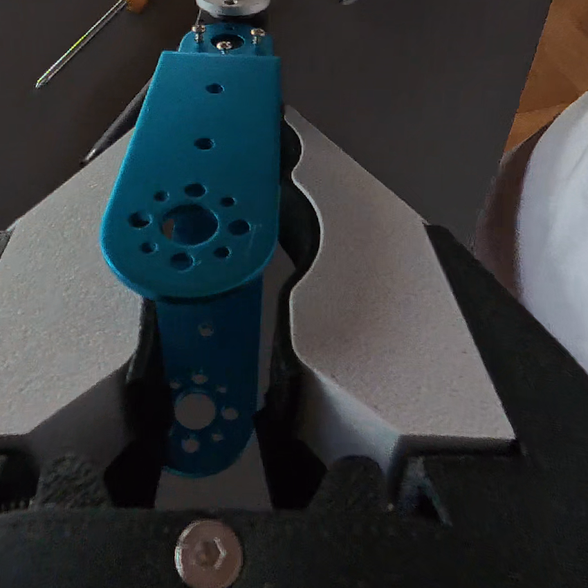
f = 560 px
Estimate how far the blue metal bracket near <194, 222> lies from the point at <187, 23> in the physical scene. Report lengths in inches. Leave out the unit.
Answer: 9.3
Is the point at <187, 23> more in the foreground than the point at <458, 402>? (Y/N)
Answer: N
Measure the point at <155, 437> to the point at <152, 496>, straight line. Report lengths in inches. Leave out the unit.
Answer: 3.7
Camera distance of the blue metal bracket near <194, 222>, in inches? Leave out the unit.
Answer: 3.2
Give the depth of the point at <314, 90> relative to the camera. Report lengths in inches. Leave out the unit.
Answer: 10.8
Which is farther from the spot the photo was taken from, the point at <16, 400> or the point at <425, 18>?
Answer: point at <425, 18>
